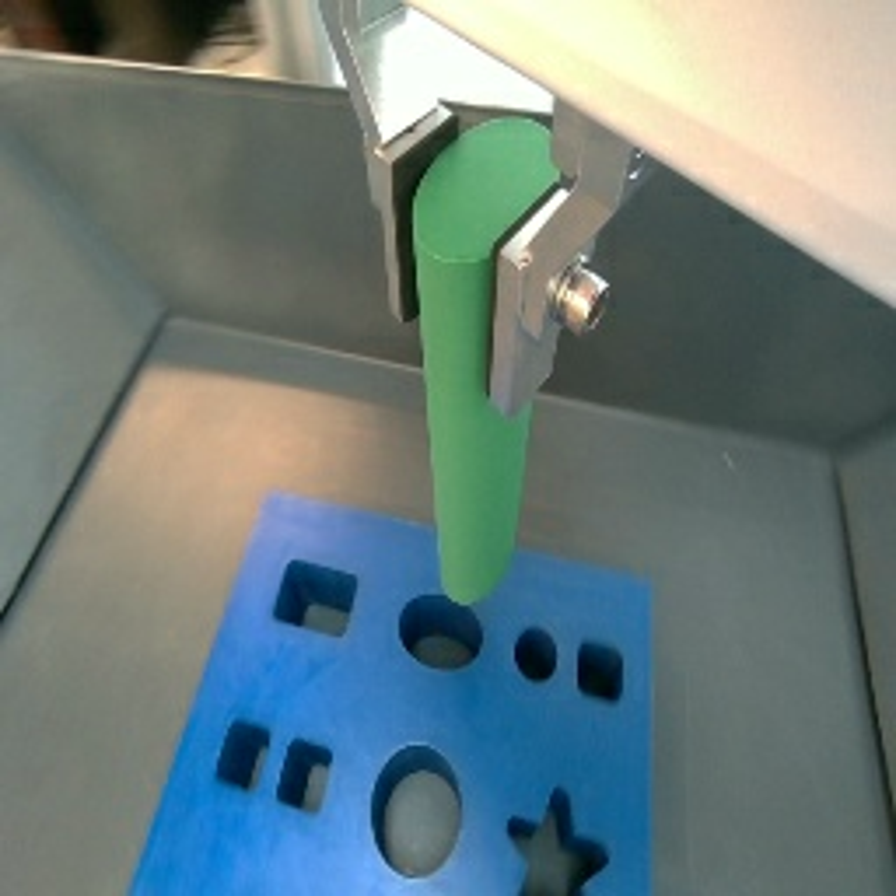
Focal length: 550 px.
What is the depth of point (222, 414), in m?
0.425
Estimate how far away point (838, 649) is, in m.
0.333
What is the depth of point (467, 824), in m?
0.255
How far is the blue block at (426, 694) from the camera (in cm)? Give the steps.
Actual size ≈ 23.3 cm
Opposite edges: (197, 694), (649, 694)
Apparent size = 649 - 197 = 452 px
Distance from the camera = focal length × actual size / apparent size = 550 × 23.3 / 452 = 28.4 cm
